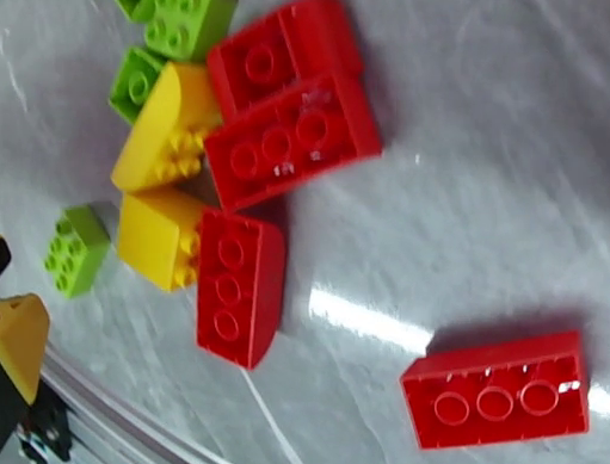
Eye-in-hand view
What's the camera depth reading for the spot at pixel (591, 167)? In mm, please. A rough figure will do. 146
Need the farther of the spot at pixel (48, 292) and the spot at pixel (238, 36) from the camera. spot at pixel (48, 292)
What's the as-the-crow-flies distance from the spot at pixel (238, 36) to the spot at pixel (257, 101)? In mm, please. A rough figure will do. 27
